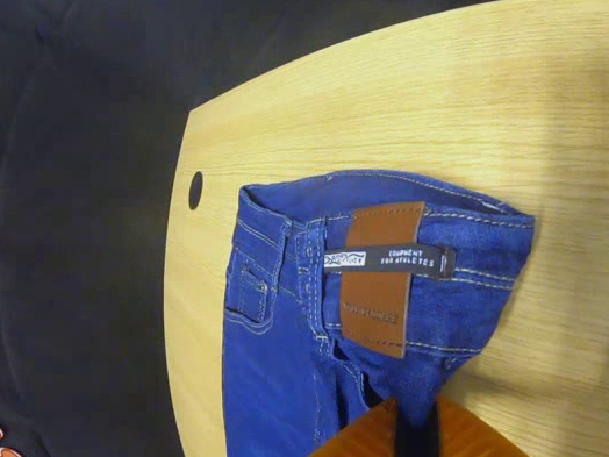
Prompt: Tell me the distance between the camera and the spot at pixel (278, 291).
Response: about 0.289 metres

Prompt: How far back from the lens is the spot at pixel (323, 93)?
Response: about 0.302 metres

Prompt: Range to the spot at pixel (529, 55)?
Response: about 0.150 metres

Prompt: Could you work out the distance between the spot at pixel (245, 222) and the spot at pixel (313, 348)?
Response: about 0.156 metres

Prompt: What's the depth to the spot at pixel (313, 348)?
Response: about 0.238 metres

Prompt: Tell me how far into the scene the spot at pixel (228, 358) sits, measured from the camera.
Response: about 0.371 metres

